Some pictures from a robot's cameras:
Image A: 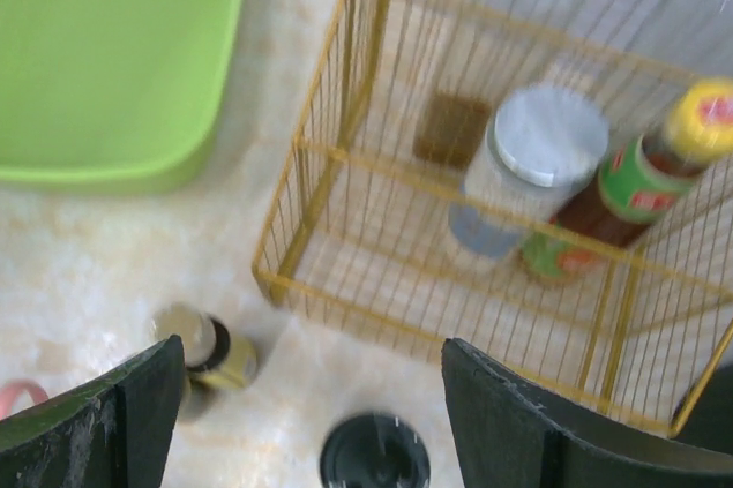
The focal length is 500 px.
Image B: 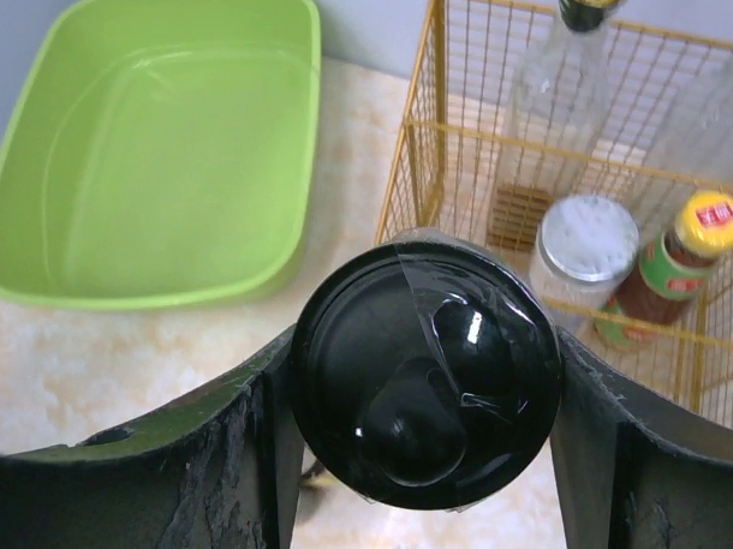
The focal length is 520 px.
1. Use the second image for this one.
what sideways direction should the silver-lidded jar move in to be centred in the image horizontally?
left
